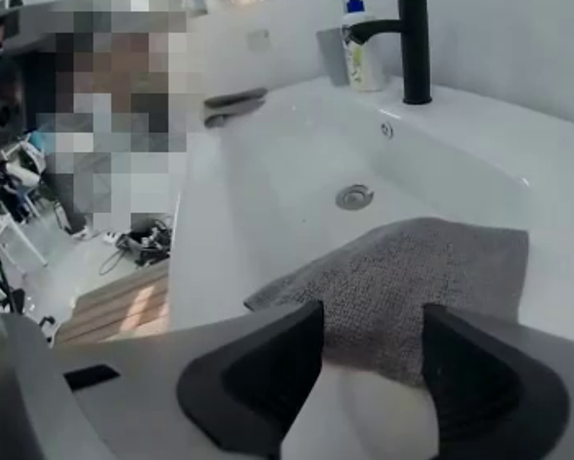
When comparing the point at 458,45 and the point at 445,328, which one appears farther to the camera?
the point at 458,45

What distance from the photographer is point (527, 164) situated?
0.142m

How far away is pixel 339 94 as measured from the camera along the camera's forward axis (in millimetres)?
434

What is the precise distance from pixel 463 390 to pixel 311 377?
0.062 m

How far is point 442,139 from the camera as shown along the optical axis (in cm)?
22.5

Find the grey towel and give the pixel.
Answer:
(408,264)

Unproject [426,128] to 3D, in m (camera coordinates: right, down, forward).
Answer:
(0.164, -0.122, 0.248)

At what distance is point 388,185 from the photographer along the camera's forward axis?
0.367m

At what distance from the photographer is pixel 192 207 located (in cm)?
26.4

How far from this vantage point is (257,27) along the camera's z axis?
20.70 inches

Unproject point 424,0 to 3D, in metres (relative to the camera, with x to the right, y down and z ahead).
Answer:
(0.153, -0.292, 0.194)

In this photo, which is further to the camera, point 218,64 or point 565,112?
point 218,64

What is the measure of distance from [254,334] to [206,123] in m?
0.456

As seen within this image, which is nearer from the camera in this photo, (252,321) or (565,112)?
(252,321)

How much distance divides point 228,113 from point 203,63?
227 mm

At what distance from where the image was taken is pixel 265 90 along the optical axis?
0.551 metres

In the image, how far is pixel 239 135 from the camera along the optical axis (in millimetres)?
429

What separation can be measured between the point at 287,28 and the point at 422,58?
450mm
